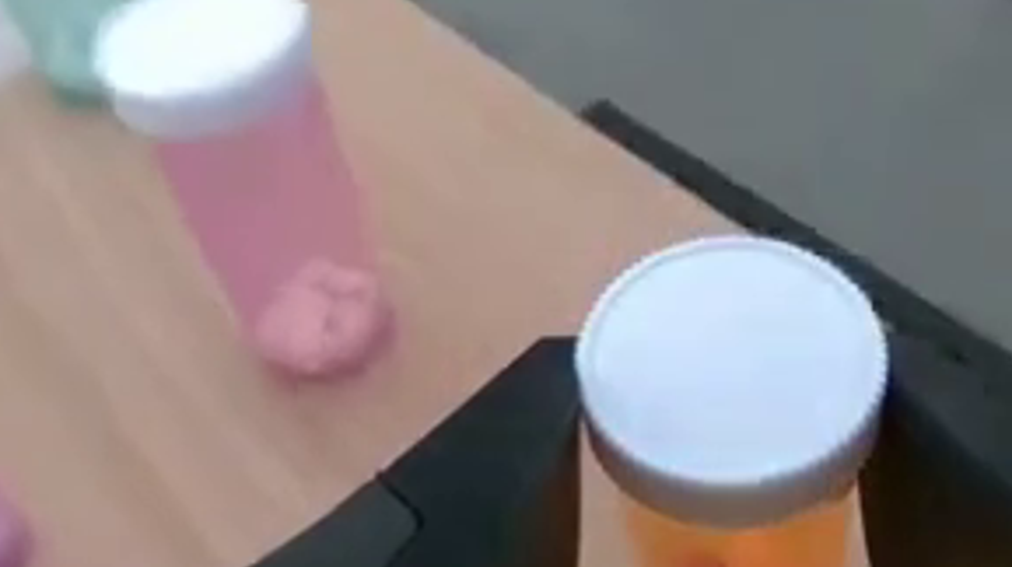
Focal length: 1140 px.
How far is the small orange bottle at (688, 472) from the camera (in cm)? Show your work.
Physical size ≈ 2.2 cm
Edges: (596, 454), (854, 504)
Size in pixels = √((854 - 596)² + (504 - 454)²) = 263 px
Distance from the camera = focal length × physical size / size in pixels = 1140 × 2.2 / 263 = 9.5 cm
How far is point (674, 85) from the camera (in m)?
1.700
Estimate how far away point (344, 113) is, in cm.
22.4
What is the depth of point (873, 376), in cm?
9.2
